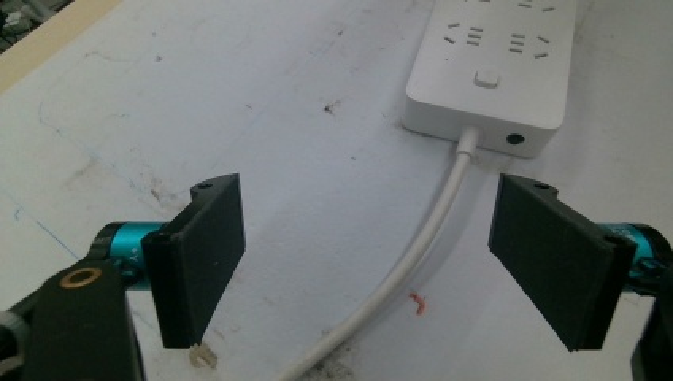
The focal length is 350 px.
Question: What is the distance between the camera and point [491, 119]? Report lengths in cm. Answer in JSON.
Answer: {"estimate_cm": 18.9}

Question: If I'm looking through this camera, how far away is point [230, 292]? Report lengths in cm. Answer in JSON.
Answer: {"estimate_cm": 18.8}

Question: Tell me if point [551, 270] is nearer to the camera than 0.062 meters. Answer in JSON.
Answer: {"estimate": false}

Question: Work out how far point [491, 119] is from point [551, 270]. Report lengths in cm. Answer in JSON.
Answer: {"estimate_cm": 12.7}

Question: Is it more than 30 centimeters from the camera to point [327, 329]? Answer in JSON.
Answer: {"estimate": false}

